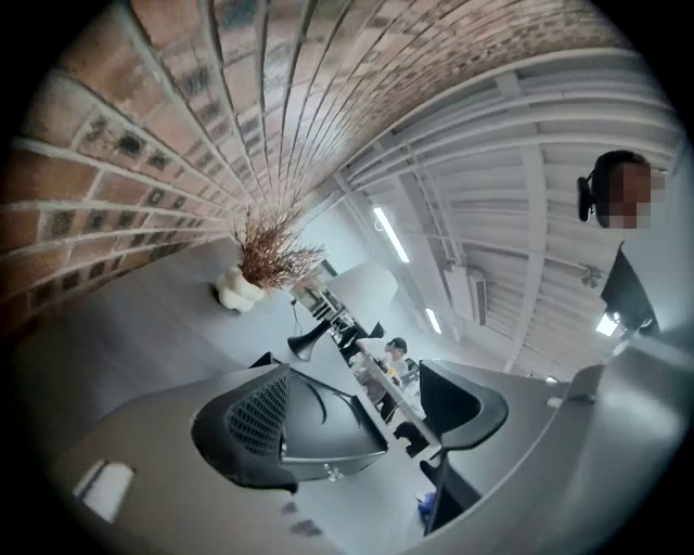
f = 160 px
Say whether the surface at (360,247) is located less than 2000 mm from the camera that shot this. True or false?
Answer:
False.
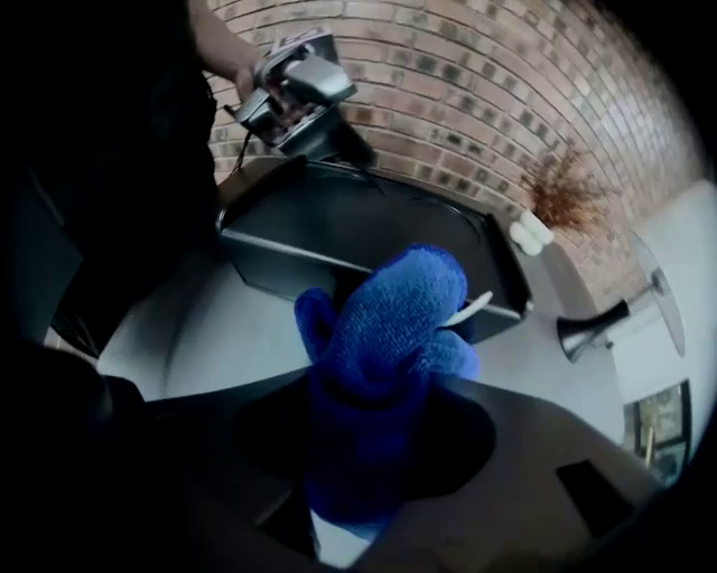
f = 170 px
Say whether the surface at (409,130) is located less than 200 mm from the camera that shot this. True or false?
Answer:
False.
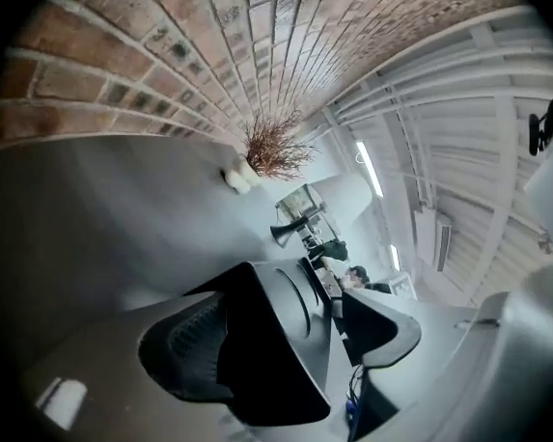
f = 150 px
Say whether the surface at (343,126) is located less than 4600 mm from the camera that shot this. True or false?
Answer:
True.
